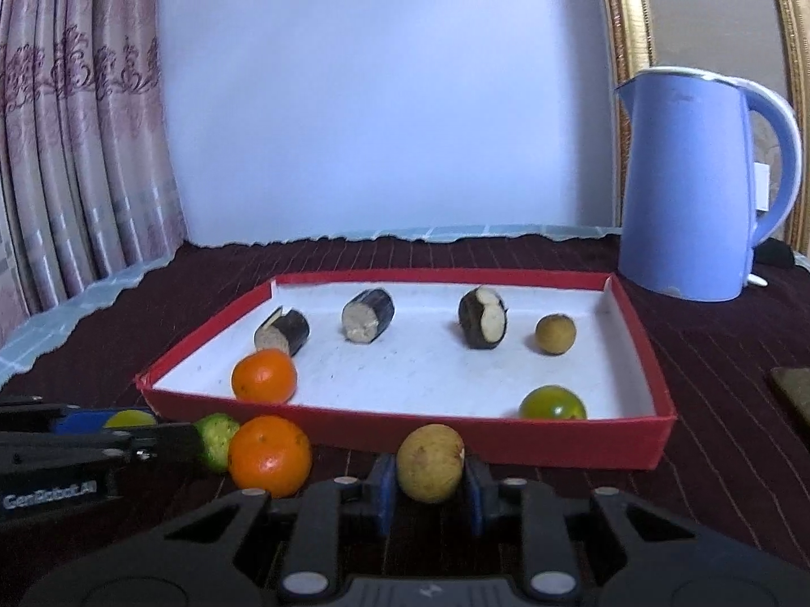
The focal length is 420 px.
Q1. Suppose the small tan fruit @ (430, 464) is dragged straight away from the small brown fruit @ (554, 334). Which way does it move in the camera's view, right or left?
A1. left

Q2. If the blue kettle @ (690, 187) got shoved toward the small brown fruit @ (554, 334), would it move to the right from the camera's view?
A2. no

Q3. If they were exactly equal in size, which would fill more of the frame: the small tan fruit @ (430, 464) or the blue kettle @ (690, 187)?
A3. the small tan fruit

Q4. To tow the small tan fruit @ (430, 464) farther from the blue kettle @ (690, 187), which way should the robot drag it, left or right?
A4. left

